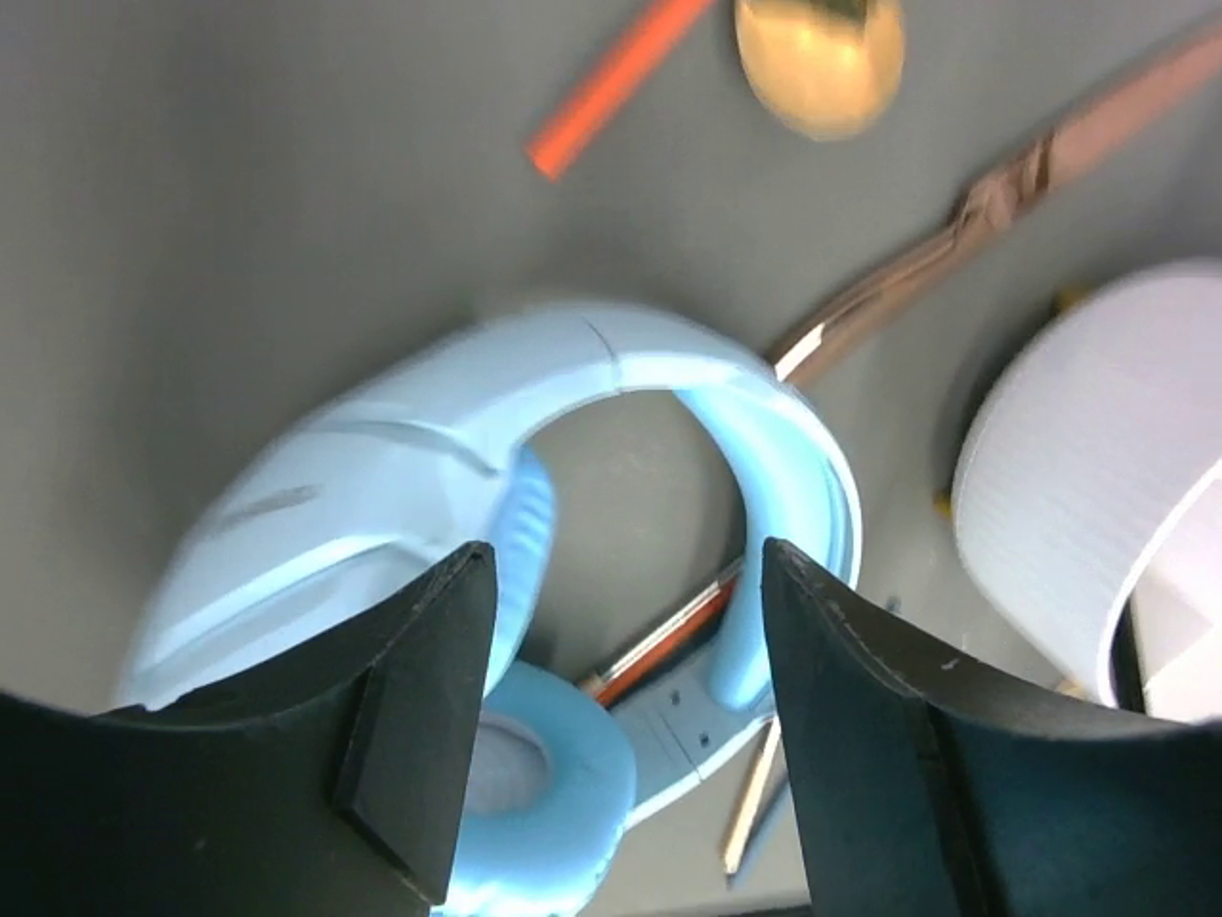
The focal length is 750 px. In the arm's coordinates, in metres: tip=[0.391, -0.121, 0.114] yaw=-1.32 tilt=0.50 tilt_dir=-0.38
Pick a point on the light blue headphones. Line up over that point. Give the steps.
Light blue headphones: pixel (413, 467)
Where the gripper would land: (533, 388)
Gap right in the image ≈ -0.037 m
Gap up in the image ≈ 0.012 m, after correcting for the viewing angle (in raw pixels, the point is below the landing spot)
Image right, in the arm's axes = (cos(yaw), sin(yaw)) = (cos(-1.32), sin(-1.32)) = (0.248, -0.969)
Image up, in the arm's axes = (-sin(yaw), cos(yaw)) = (0.969, 0.248)
Move = gap right × image right + gap up × image up = -0.037 × (0.248, -0.969) + 0.012 × (0.969, 0.248) = (0.002, 0.039) m
New position = tip + move = (0.391, -0.121) + (0.002, 0.039) = (0.393, -0.082) m
Length of the move = √(0.002² + 0.039²) = 0.039 m
Lined up before the move (within 0.02 m)? 0.039 ≥ 0.02, so no
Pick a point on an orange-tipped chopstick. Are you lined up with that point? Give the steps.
Orange-tipped chopstick: pixel (596, 90)
Where the gripper would land: (533, 388)
Gap right in the image ≈ 0.021 m
Gap up in the image ≈ 0.082 m
Image right, in the arm's axes = (cos(yaw), sin(yaw)) = (cos(-1.32), sin(-1.32)) = (0.248, -0.969)
Image up, in the arm's axes = (-sin(yaw), cos(yaw)) = (0.969, 0.248)
Move = gap right × image right + gap up × image up = 0.021 × (0.248, -0.969) + 0.082 × (0.969, 0.248) = (0.085, 0.000) m
New position = tip + move = (0.391, -0.121) + (0.085, 0.000) = (0.476, -0.121) m
Length of the move = √(0.085² + 0.000²) = 0.085 m
Lined up (within 0.02 m)? 0.085 ≥ 0.02, so no
